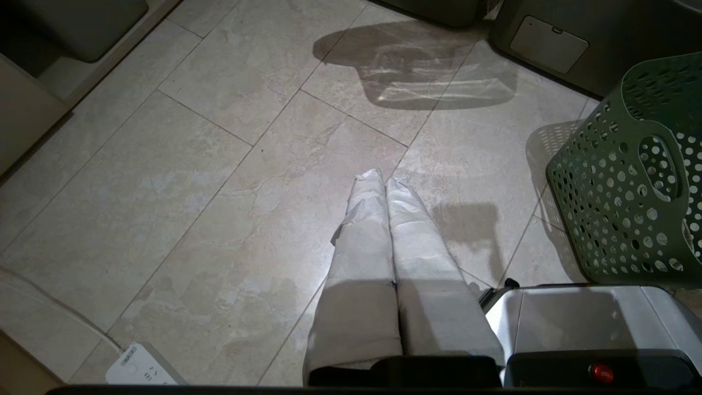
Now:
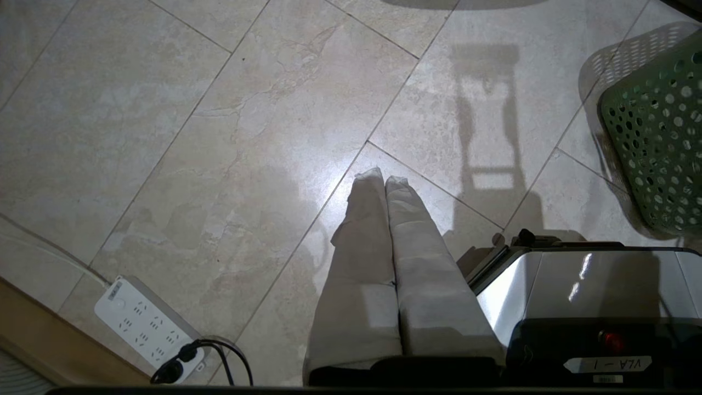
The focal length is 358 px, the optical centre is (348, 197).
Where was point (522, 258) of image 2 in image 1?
[505, 296]
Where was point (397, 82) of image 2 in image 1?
[390, 165]
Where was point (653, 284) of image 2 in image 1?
[628, 317]
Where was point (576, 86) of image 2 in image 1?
[542, 164]
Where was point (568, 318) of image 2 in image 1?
[556, 351]
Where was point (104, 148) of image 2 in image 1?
[137, 225]
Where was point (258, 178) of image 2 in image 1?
[270, 248]
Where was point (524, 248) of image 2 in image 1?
[507, 288]
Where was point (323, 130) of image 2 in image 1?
[328, 206]
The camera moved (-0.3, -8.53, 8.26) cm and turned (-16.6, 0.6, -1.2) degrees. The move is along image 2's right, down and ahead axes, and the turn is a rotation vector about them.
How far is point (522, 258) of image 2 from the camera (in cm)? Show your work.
Same point in image 1: (505, 296)
Lens distortion: small
Without the rotation = (505, 296) rotated by (16.6, -0.6, 1.2) degrees = (494, 193)
Disparity in y = 193 - 258 = -65 px
Pixels from centre = 193 - 197 = -4 px
Depth = (focal length · move down - pixels from centre · move ahead) / disparity = (358 · (-8.53) - (-4) · 8.26) / (-65) = (-3053.74 - (-33.04)) / (-65) = -3020.7 / (-65) = 46.5 cm
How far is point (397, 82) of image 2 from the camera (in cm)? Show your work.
Same point in image 1: (390, 165)
Lens distortion: small
Without the rotation = (390, 165) rotated by (16.6, -0.6, 1.2) degrees = (391, 56)
Disparity in y = 56 - 82 = -26 px
Pixels from centre = 56 - 197 = -141 px
Depth = (focal length · move down - pixels from centre · move ahead) / disparity = (358 · (-8.53) - (-141) · 8.26) / (-26) = (-3053.74 - (-1164.66)) / (-26) = -1889.08 / (-26) = 72.7 cm
